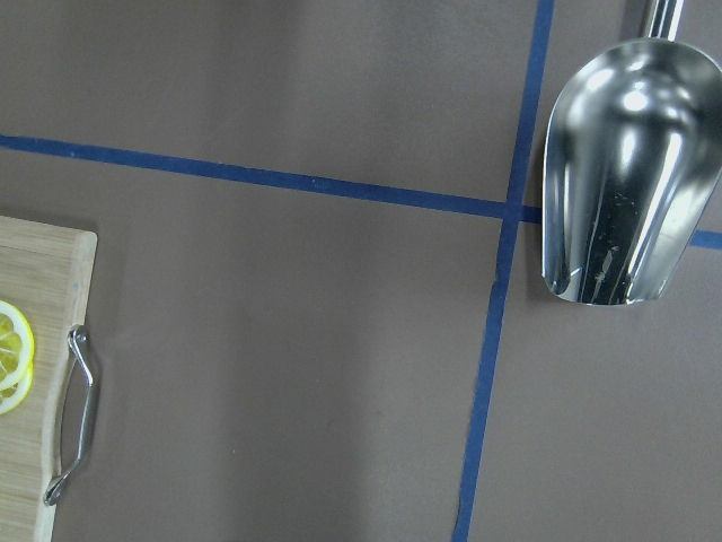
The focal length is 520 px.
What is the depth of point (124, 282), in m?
0.344
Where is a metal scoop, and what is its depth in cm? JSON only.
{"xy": [621, 168], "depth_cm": 28.9}
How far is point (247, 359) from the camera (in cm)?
33.9
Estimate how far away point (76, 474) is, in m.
0.348
